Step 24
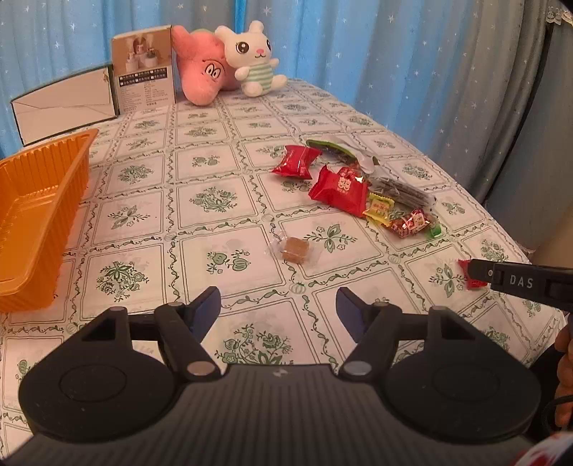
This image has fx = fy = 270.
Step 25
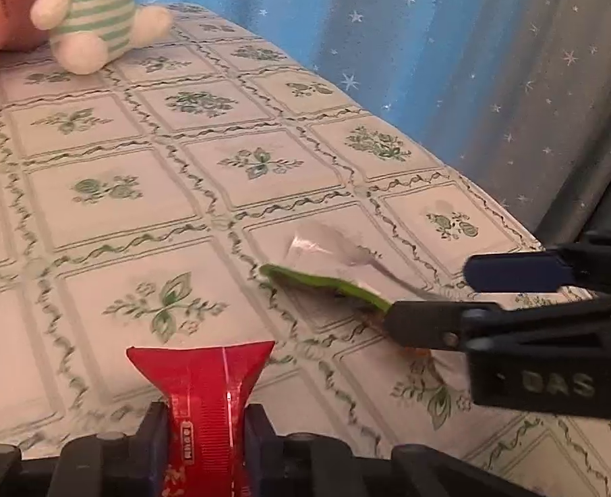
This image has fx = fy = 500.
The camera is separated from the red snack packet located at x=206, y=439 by 0.131 m.
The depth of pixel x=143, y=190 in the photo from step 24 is 0.302 m.
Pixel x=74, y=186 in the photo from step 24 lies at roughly 0.237 m from the camera.
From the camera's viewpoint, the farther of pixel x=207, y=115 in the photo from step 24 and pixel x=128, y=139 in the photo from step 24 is pixel x=207, y=115 in the photo from step 24.
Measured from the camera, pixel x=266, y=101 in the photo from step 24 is 0.549 m away.
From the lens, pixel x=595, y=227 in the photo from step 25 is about 1.118 m away.
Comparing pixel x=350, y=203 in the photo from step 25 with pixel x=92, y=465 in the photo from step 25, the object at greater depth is pixel x=350, y=203 in the photo from step 25.
